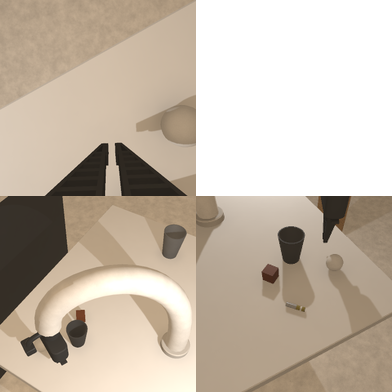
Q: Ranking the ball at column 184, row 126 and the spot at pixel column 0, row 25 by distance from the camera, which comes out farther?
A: spot at pixel column 0, row 25
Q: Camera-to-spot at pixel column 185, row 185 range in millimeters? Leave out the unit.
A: 168
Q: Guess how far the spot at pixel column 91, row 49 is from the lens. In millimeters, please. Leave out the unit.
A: 1035
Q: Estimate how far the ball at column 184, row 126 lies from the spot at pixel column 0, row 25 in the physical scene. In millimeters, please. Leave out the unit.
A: 1330
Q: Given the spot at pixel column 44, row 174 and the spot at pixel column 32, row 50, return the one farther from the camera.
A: spot at pixel column 32, row 50
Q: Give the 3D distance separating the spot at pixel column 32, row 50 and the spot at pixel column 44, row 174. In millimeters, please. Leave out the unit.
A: 1070
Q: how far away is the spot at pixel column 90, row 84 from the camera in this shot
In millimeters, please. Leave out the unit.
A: 167
